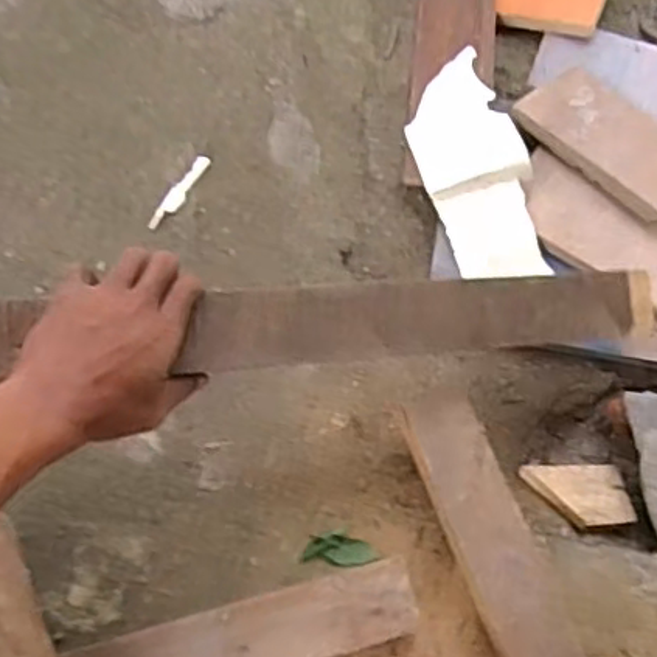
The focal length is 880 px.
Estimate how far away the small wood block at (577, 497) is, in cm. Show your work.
Opposite edges: (519, 478), (622, 478)
Real span ≈ 9.0 cm
Apparent span = 622 − 519 = 103 px
Distance = focal length × real span ÷ apparent span = 880 × 9.0 ÷ 103 = 76.9 cm
